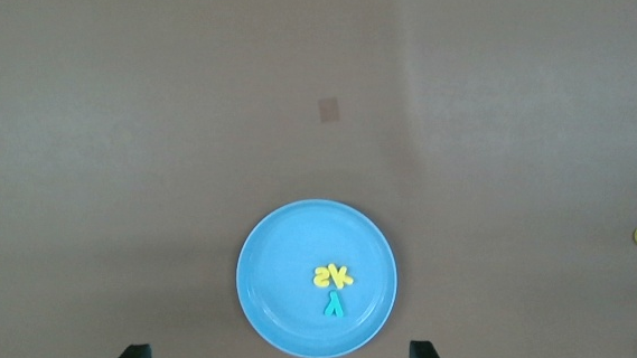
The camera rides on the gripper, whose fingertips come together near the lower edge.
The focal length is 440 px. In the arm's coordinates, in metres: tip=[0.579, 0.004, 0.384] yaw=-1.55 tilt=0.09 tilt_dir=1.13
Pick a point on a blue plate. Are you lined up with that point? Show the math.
Blue plate: pixel (308, 235)
Spot straight below the gripper: (327, 221)
Offset right in the image ≈ -0.025 m
Offset up in the image ≈ -0.017 m
Image right, in the arm's axes = (cos(yaw), sin(yaw)) = (cos(-1.55), sin(-1.55)) = (0.021, -1.000)
Image up, in the arm's axes = (-sin(yaw), cos(yaw)) = (1.000, 0.021)
Move = offset right × image right + offset up × image up = -0.025 × (0.021, -1.000) + (-0.017) × (1.000, 0.021) = (-0.018, 0.025) m
Target = tip + move = (0.579, 0.004) + (-0.018, 0.025) = (0.561, 0.029) m
Length of the move = √((-0.018)² + 0.025²) = 0.031 m
Lined up (within 0.02 m)? 0.031 ≥ 0.02, so no
